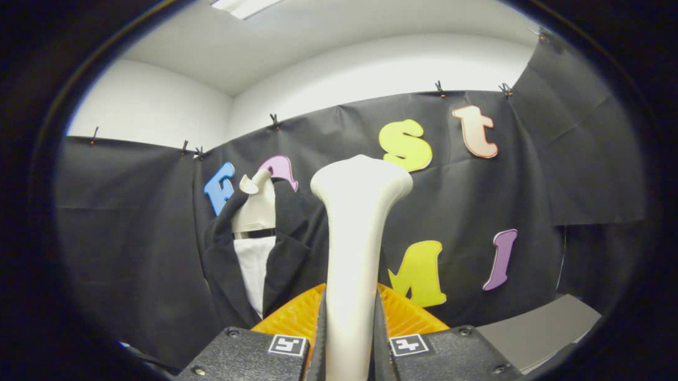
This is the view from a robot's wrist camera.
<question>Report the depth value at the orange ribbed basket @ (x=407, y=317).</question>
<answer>~7.6 cm</answer>
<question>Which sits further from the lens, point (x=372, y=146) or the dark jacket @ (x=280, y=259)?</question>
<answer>Point (x=372, y=146)</answer>
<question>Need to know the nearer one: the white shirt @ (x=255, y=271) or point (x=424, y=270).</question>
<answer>The white shirt @ (x=255, y=271)</answer>
